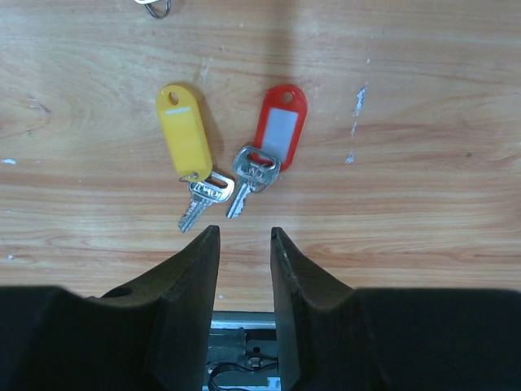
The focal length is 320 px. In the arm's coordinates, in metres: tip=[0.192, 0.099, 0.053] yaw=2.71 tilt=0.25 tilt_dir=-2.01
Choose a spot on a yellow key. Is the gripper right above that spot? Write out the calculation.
Yellow key: pixel (176, 103)
Going straight down, the gripper lands at: (246, 188)
Error right in the image ~ -0.034 m
Error up in the image ~ 0.049 m
Image right, in the arm's axes = (cos(yaw), sin(yaw)) = (cos(2.71), sin(2.71)) = (-0.908, 0.418)
Image up, in the arm's axes = (-sin(yaw), cos(yaw)) = (-0.418, -0.908)
Move = error right * image right + error up * image up = -0.034 * (-0.908, 0.418) + 0.049 * (-0.418, -0.908) = (0.010, -0.059) m
New position = tip + move = (0.192, 0.099) + (0.010, -0.059) = (0.202, 0.040) m
Length of the move = sqrt(0.010**2 + (-0.059)**2) = 0.060 m
Lined up (within 0.02 m)? 0.060 >= 0.02, so no
